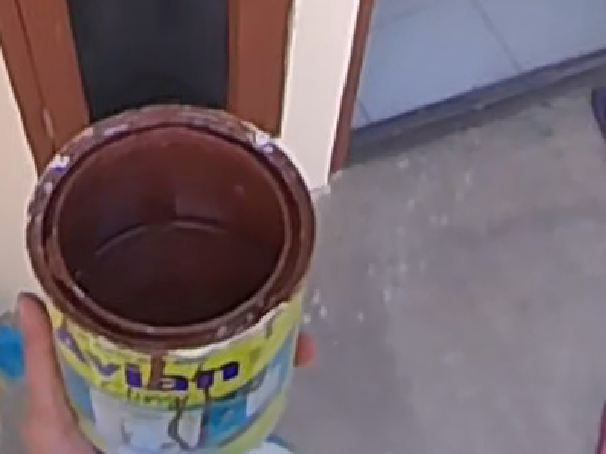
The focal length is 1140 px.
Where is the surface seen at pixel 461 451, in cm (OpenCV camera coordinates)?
(31.3, 44.7, 235.9)

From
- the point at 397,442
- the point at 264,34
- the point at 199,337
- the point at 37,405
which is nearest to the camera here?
the point at 199,337

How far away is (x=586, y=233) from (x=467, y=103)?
1.281 feet

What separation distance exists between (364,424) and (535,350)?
383 millimetres

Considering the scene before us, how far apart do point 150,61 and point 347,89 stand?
0.921m

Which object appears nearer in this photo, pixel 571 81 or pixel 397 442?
pixel 397 442

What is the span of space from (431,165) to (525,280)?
32.6 centimetres

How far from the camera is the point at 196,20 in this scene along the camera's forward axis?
9.350ft

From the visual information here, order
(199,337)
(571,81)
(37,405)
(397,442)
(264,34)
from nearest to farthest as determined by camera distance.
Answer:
(199,337)
(37,405)
(264,34)
(397,442)
(571,81)

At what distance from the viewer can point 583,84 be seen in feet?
9.093

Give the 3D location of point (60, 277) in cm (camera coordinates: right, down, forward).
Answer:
(-8.6, 1.8, 40.1)

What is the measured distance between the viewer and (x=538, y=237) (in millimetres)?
2536

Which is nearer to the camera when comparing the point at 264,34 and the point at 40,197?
the point at 40,197

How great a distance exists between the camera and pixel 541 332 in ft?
8.069

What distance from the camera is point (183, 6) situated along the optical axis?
9.373ft

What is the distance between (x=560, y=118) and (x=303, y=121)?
0.788m

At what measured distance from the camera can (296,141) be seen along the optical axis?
2183 millimetres

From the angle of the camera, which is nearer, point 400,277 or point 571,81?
point 400,277

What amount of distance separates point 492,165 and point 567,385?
48.9cm

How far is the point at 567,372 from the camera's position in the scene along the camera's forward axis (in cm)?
243.2

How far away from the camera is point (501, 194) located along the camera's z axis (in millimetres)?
2479

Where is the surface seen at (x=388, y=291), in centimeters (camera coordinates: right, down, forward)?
(17.5, 13.2, 242.8)

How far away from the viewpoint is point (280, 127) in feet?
6.923
